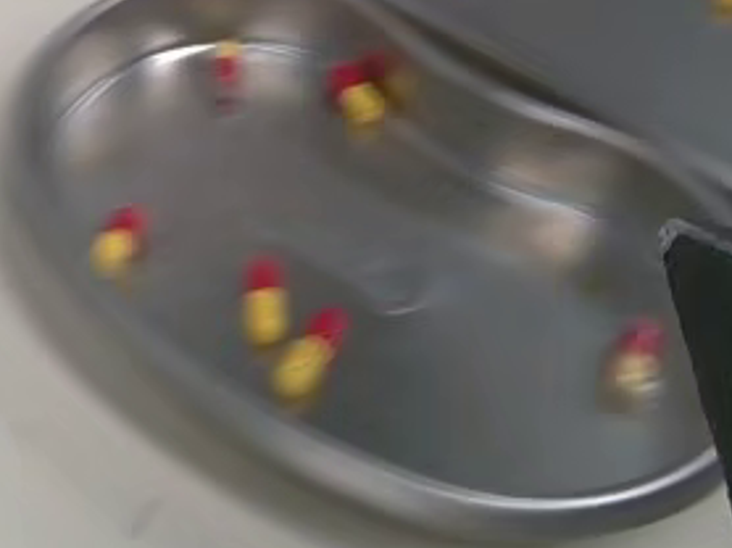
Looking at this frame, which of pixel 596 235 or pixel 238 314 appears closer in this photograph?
pixel 238 314

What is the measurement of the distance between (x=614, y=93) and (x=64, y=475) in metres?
0.155

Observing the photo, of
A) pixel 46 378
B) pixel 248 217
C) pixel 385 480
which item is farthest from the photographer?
pixel 248 217

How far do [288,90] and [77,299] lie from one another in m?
0.098

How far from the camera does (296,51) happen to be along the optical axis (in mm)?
277

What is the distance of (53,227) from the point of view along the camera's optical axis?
20.5 centimetres

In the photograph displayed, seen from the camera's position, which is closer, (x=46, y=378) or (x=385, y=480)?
(x=385, y=480)

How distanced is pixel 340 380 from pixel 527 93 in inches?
3.52

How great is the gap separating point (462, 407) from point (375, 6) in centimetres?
11.1

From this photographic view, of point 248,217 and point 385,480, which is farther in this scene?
point 248,217

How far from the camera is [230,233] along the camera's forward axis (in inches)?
9.38

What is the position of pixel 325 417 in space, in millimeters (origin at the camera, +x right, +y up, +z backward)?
(-9, -28, -209)

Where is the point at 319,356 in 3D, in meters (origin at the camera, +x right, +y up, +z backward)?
(-0.010, -0.017, -0.215)

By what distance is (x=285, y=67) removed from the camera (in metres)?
0.276

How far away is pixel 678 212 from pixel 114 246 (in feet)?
0.409

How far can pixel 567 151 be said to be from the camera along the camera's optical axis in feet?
0.825

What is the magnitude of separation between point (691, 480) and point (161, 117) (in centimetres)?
14.7

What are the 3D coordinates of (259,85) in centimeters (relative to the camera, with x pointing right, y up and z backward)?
(-2.8, 5.0, -27.1)

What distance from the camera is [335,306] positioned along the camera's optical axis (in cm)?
22.9

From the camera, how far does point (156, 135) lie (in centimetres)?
25.5

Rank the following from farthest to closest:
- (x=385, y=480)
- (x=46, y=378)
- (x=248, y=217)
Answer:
(x=248, y=217)
(x=46, y=378)
(x=385, y=480)

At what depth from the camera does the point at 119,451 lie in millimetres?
196

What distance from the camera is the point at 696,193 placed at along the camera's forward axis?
235 millimetres
